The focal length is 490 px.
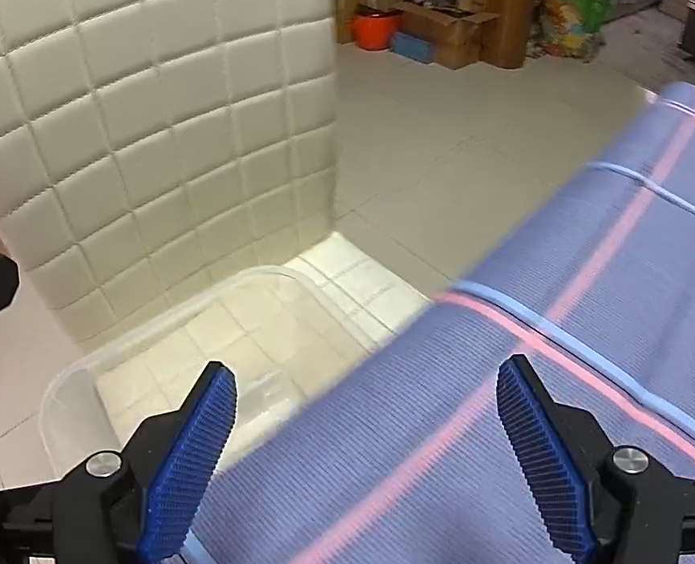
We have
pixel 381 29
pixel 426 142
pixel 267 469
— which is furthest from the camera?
pixel 381 29

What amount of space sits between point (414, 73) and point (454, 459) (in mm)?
2078

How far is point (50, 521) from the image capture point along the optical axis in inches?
2.61

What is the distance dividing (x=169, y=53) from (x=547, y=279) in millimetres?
359

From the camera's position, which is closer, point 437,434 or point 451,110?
point 437,434

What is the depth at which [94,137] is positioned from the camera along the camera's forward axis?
0.376m

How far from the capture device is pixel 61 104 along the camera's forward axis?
33.8cm

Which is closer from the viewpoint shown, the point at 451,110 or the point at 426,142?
the point at 426,142

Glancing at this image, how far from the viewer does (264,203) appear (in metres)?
0.563

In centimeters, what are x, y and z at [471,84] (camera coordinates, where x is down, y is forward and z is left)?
(-83.9, 194.1, -53.1)

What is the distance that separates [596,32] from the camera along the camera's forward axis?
212.0 centimetres

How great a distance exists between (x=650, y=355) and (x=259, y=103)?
0.417 metres

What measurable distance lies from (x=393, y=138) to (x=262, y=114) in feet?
4.089

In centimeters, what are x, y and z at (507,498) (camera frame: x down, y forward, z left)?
(8.2, 16.5, -5.9)

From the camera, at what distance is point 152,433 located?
87 millimetres

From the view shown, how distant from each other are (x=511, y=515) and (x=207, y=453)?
12.0cm

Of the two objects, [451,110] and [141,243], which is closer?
[141,243]

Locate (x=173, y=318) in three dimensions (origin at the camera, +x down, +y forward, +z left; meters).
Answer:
(0.033, 0.407, 0.150)

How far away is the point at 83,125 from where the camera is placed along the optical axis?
0.362 meters

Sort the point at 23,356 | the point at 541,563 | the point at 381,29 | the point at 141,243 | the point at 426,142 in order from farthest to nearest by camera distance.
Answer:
the point at 381,29 > the point at 426,142 > the point at 23,356 > the point at 141,243 > the point at 541,563

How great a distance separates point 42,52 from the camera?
30.3 cm

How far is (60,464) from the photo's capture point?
30.1 cm

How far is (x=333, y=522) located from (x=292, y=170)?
45.2 cm
